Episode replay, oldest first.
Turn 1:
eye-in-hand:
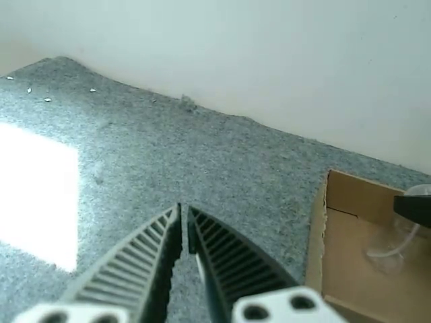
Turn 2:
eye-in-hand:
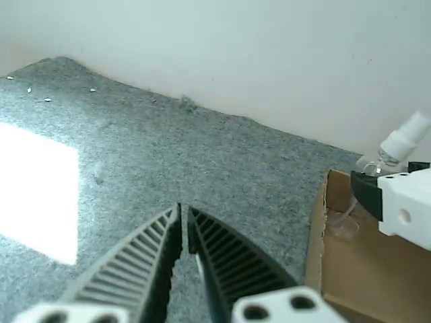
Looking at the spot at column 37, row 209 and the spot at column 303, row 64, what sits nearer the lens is the spot at column 37, row 209.
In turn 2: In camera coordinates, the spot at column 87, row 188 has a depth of 30cm.
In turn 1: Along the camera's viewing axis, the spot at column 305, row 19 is 38cm out.
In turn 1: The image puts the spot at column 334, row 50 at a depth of 39cm.
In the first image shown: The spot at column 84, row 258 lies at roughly 25cm from the camera.
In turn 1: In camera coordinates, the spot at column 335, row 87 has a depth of 42cm.
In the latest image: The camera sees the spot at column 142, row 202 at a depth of 29cm.
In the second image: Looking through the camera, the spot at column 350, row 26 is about 38cm away.
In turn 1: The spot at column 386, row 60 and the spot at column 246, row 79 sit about 18cm from each other.
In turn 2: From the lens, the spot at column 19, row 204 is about 28cm away.
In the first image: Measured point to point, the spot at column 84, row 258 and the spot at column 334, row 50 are 37cm apart.
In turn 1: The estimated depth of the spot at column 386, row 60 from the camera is 38cm.
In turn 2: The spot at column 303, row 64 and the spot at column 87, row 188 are 32cm apart.
